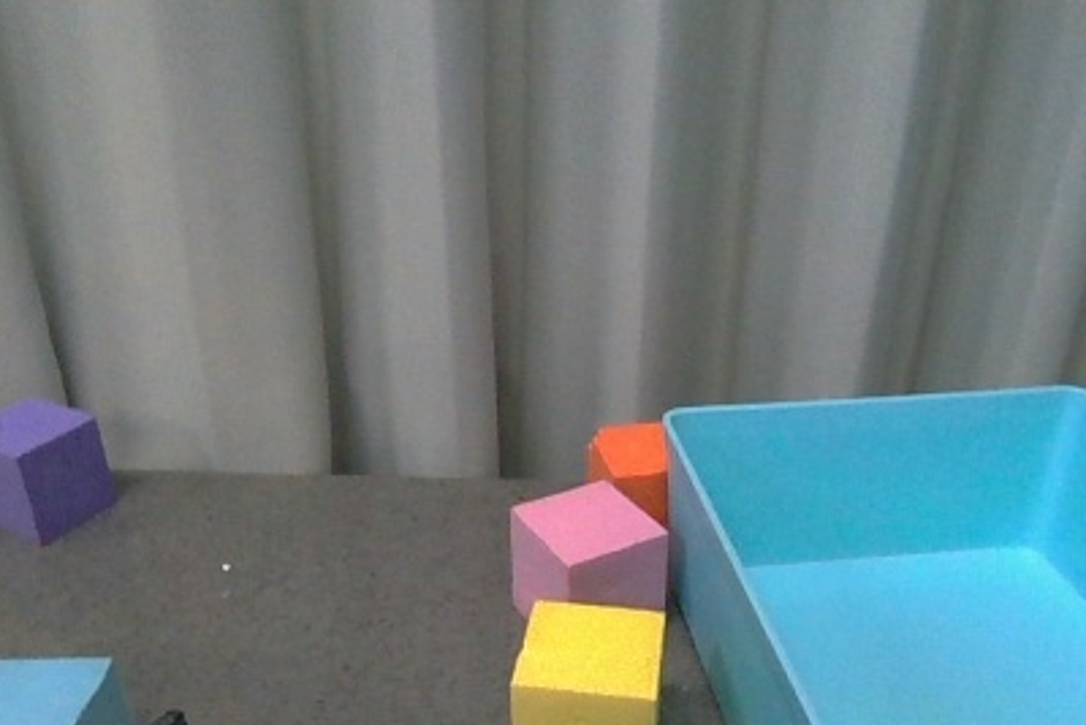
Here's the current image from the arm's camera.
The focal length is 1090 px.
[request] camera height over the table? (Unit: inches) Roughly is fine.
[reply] 14 inches
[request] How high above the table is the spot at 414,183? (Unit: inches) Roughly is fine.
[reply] 8 inches
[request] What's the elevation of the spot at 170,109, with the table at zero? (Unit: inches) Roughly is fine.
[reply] 9 inches
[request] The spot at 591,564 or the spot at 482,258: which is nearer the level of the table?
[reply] The spot at 591,564
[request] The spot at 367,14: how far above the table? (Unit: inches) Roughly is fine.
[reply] 11 inches
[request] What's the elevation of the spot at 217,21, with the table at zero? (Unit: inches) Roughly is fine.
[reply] 11 inches
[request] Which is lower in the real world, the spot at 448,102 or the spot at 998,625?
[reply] The spot at 998,625
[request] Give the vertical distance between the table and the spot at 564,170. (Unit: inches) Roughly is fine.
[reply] 7 inches
